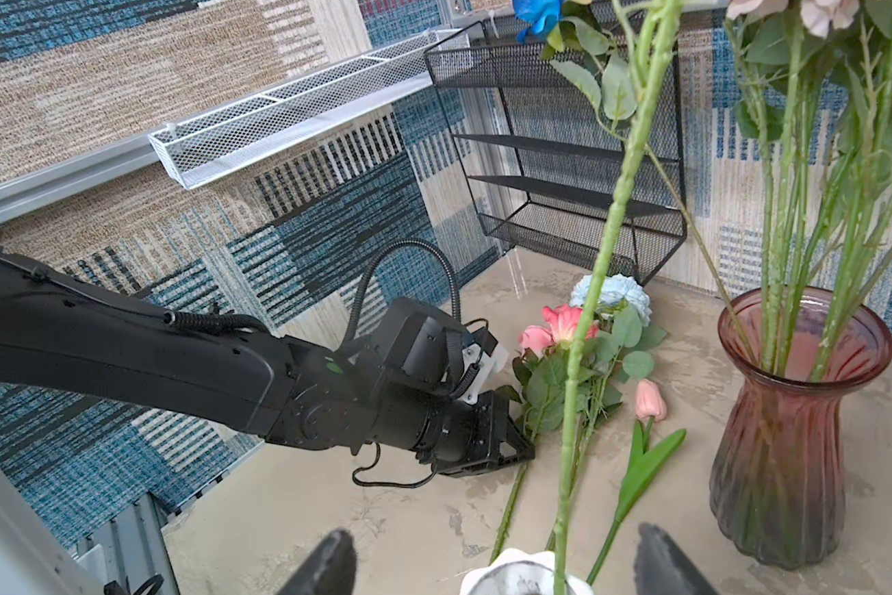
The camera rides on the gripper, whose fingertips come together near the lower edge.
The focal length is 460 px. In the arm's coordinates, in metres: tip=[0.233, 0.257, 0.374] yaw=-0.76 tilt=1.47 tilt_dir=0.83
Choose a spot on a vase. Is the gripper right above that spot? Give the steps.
Vase: at (779, 472)
Where the gripper would land: below the picture
Gap right in the picture: about 0.162 m
Gap up in the picture: about 0.183 m
Picture right, in the arm's axes = (cos(yaw), sin(yaw)) = (cos(-0.76), sin(-0.76)) = (0.725, -0.689)
Picture up, in the arm's axes = (-sin(yaw), cos(yaw)) = (0.689, 0.725)
Move = gap right * picture right + gap up * picture up = 0.162 * (0.725, -0.689) + 0.183 * (0.689, 0.725) = (0.244, 0.021) m
Target = tip + move = (0.233, 0.257) + (0.244, 0.021) = (0.477, 0.278) m
Length of the move = sqrt(0.244^2 + 0.021^2) = 0.245 m
Lined up (within 0.02 m)? 0.245 >= 0.02, so no
